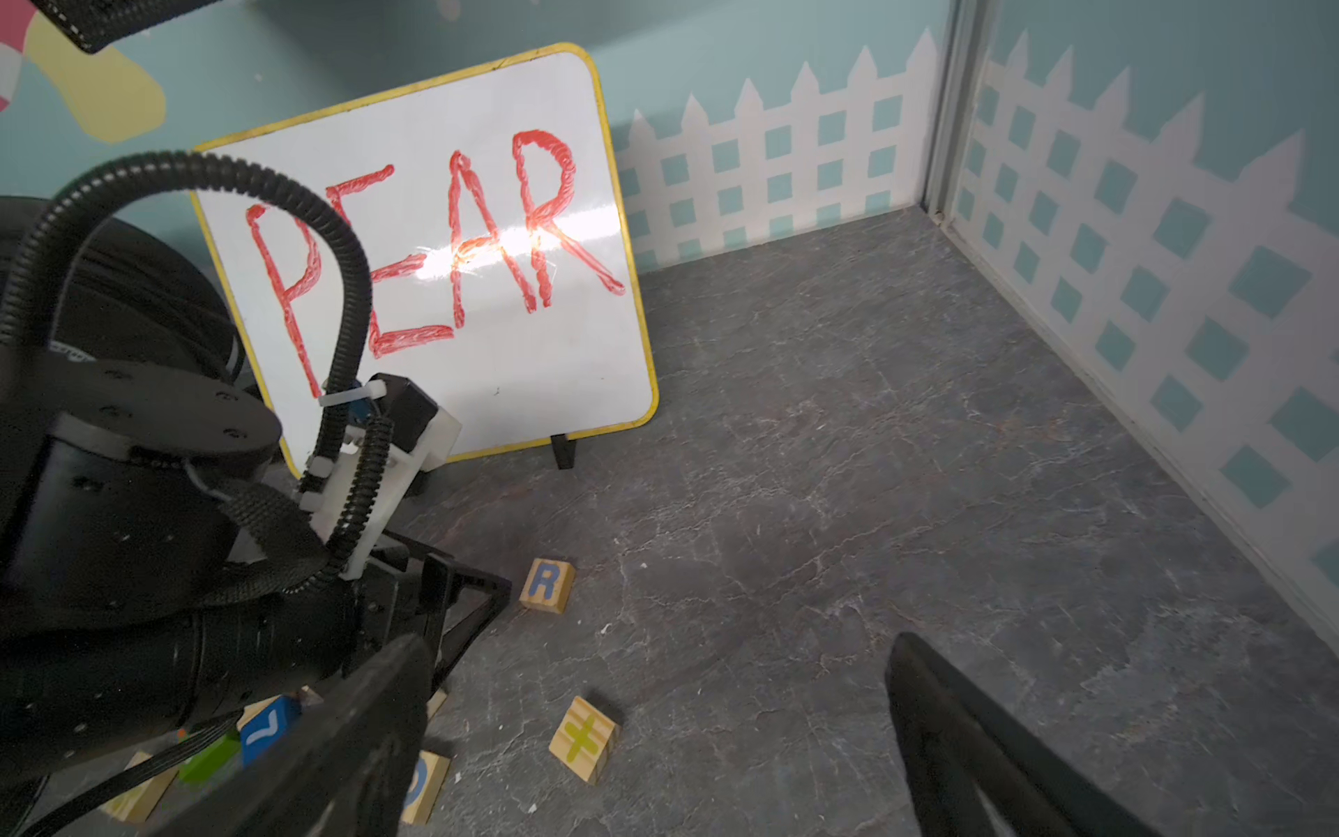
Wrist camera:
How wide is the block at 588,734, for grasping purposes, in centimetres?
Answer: 3.2 centimetres
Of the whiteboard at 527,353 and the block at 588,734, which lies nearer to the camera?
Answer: the block
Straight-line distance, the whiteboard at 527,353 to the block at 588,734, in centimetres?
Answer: 26.6 centimetres
